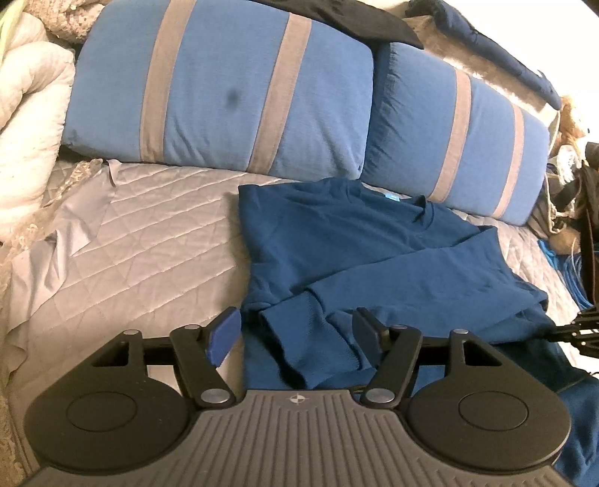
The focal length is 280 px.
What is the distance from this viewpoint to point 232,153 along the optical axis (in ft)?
1.457

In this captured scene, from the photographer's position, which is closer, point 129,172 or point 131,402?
point 131,402

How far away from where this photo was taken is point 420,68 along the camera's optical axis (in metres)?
0.426

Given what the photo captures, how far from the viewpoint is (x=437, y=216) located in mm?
485

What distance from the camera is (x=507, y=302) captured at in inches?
12.09

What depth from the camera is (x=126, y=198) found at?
0.368m

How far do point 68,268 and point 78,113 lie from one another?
26.8 cm

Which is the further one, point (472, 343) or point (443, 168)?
point (443, 168)

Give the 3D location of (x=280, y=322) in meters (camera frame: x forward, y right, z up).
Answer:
(0.233, -0.014, -0.063)

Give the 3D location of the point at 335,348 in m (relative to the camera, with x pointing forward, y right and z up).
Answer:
(0.231, 0.033, -0.087)

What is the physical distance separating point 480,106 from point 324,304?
0.567 metres

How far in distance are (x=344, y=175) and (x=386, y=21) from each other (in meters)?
0.374

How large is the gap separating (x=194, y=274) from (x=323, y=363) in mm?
174

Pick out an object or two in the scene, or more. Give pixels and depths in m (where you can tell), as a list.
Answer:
- white quilt [30,112]
- grey quilted bed cover [150,232]: 0.332 m
- sweater [374,258]: 0.351 m

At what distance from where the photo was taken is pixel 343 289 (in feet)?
0.937

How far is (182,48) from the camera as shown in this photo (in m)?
0.325

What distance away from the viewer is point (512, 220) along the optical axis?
60.1 centimetres

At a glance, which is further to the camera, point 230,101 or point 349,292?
point 230,101
